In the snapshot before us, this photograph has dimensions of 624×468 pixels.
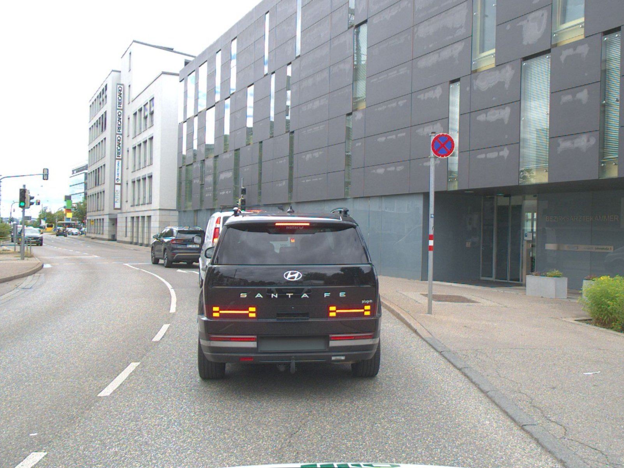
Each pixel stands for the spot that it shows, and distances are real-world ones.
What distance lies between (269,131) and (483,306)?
21.6 meters

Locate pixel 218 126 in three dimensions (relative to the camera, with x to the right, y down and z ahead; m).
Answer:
(-6.01, -6.55, 40.37)

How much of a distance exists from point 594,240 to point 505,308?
7247 mm

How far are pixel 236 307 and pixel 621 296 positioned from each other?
24.1ft

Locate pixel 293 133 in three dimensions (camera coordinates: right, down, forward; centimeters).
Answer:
(-87, -458, 3010)

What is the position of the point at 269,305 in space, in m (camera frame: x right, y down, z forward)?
(-0.39, 0.63, 5.80)

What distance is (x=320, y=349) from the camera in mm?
5927

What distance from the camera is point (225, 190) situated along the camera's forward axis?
38.5 m

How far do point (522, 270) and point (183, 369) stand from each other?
50.8 ft

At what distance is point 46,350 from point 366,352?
470cm

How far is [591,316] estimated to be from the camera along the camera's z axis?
1146 centimetres

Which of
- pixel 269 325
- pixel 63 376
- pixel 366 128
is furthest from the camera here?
pixel 366 128

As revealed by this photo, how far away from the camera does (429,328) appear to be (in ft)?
31.6

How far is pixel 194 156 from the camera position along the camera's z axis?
149 ft

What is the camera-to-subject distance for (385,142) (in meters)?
22.5

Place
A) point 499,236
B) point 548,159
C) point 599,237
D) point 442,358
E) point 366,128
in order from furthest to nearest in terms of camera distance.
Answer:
1. point 366,128
2. point 499,236
3. point 599,237
4. point 548,159
5. point 442,358

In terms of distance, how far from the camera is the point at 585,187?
18.2m

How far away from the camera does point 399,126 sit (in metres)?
21.8

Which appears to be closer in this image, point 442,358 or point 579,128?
point 442,358

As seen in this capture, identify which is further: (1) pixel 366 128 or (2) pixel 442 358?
(1) pixel 366 128

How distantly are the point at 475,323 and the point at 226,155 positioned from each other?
99.0 ft

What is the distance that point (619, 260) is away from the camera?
17457 mm

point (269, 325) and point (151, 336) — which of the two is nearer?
point (269, 325)
